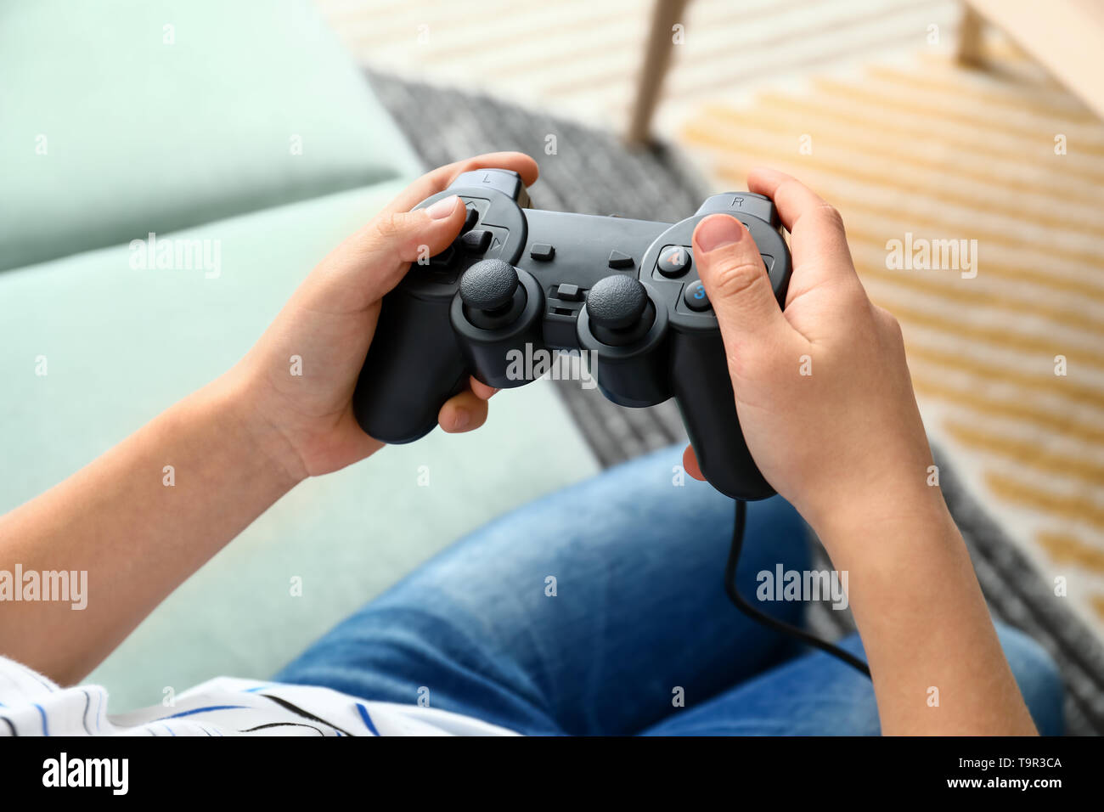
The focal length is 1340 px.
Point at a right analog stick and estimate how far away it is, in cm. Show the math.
Pixel: (619, 311)
Endpoints: (608, 276), (629, 342)
Apparent size = √((629 − 608)² + (342 − 276)²) = 69 px
Real size ≈ 2.5 cm
Distance = focal length × real size / apparent size = 1340 × 2.5 / 69 = 48.6 cm
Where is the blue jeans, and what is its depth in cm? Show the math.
Pixel: (617, 624)
Endpoints: (291, 663), (1048, 657)
Apparent size = √((1048 − 291)² + (663 − 657)²) = 757 px
Real size ≈ 33.4 cm
Distance = focal length × real size / apparent size = 1340 × 33.4 / 757 = 59.1 cm
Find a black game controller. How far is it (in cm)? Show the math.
Pixel: (566, 312)
Endpoints: (383, 312), (780, 301)
Apparent size = √((780 − 383)² + (312 − 301)²) = 397 px
Real size ≈ 14.9 cm
Distance = focal length × real size / apparent size = 1340 × 14.9 / 397 = 50.3 cm
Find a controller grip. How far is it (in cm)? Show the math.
Pixel: (713, 415)
Endpoints: (684, 334), (746, 499)
Apparent size = √((746 − 684)² + (499 − 334)²) = 176 px
Real size ≈ 6.5 cm
Distance = focal length × real size / apparent size = 1340 × 6.5 / 176 = 49.5 cm
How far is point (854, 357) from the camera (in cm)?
46.2
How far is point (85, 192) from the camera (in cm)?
68.8
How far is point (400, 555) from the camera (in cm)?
63.0
